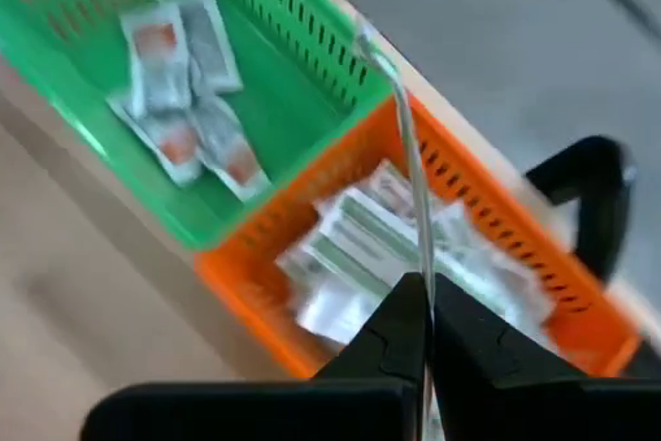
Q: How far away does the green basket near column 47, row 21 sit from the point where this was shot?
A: 7.6 inches
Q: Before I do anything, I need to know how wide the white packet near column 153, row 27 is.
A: 1.2 inches
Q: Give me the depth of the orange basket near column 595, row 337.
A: 7.3 inches
